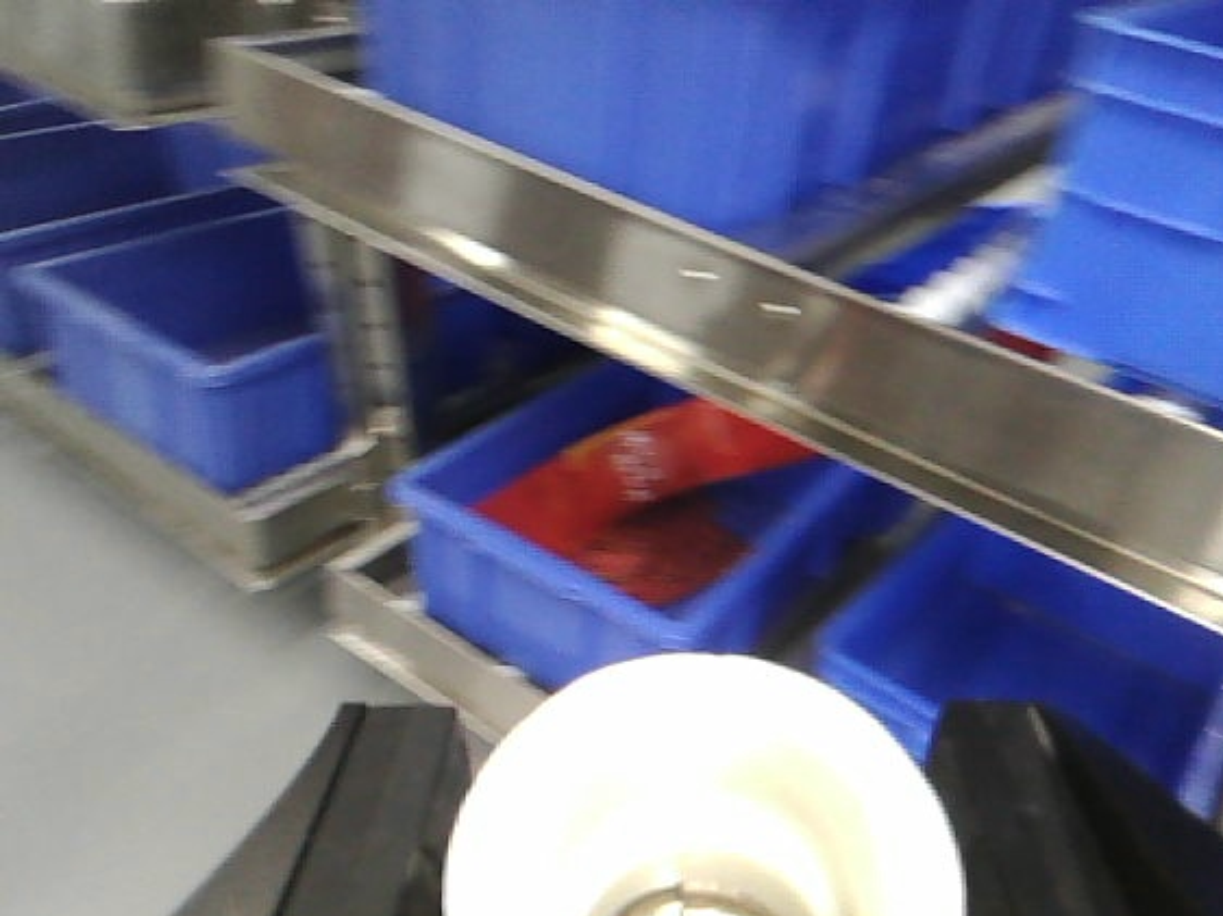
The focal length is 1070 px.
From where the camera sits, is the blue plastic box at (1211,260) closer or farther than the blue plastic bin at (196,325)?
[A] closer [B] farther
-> A
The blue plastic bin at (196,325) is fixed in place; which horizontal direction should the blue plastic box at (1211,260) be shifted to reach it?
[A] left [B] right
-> A
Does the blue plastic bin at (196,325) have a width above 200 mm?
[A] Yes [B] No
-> A
